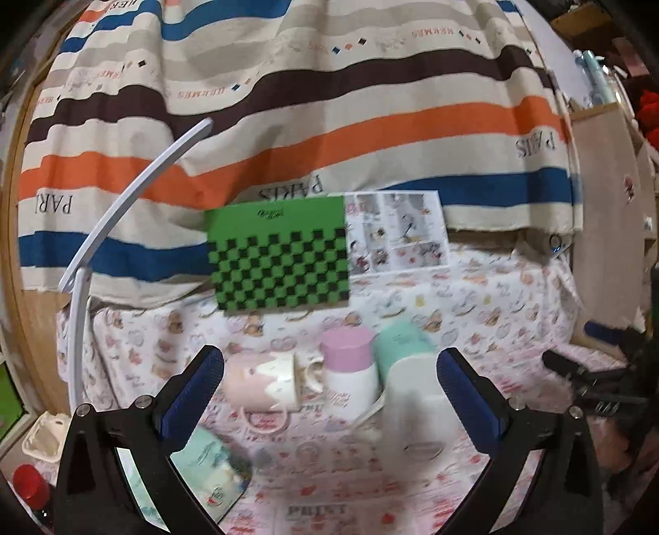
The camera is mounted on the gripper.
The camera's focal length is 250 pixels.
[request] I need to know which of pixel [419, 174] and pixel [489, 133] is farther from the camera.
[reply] pixel [419, 174]
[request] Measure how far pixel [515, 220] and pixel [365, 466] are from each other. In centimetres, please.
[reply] about 48 cm
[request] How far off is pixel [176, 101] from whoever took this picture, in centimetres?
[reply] about 31 cm
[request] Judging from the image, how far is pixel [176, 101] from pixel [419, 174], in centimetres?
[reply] about 49 cm
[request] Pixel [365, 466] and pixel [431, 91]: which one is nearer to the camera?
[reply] pixel [365, 466]
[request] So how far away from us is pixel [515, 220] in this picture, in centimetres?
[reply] about 39 cm
